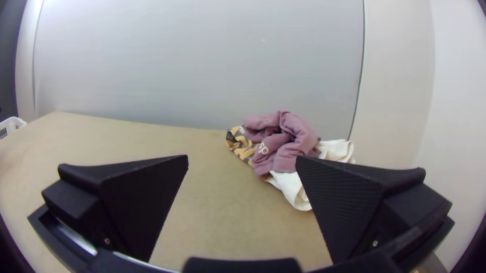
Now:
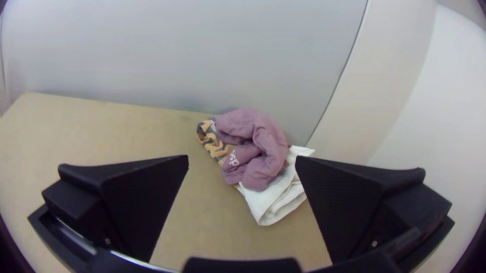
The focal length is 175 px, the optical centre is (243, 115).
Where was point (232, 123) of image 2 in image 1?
[259, 118]
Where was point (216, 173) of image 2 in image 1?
[246, 172]
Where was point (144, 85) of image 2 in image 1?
[174, 109]
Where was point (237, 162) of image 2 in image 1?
[266, 149]
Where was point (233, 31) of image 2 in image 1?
[252, 54]
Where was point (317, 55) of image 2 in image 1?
[332, 67]
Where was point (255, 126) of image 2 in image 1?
[281, 112]
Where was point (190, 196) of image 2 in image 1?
[216, 190]
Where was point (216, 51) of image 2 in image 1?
[240, 73]
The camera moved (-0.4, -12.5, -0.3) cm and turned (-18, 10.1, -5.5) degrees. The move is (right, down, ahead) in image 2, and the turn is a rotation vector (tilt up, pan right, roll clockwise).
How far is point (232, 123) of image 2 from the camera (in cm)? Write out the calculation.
Same point in image 1: (259, 118)
Lens distortion: small
With the camera's turn undone = (259, 118) rotated by (18, -10.1, 5.5) degrees = (230, 61)
Shift in y = 61 − 123 = -62 px
Pixels from centre = 61 − 115 = -54 px
Depth = (focal length × move down − pixels from centre × move ahead) / shift = (175 × (-12.5) − (-54) × (-0.3)) / (-62) = (-2187.5 − 16.2) / (-62) = -2203.7 / (-62) = 35.5 cm
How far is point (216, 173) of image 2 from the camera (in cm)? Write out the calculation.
Same point in image 1: (246, 172)
Lens distortion: small
With the camera's turn undone = (246, 172) rotated by (18, -10.1, 5.5) degrees = (213, 114)
Shift in y = 114 − 173 = -59 px
Pixels from centre = 114 − 115 = -1 px
Depth = (focal length × move down − pixels from centre × move ahead) / shift = (175 × (-12.5) − (-1) × (-0.3)) / (-59) = (-2187.5 − 0.3) / (-59) = -2187.8 / (-59) = 37.1 cm
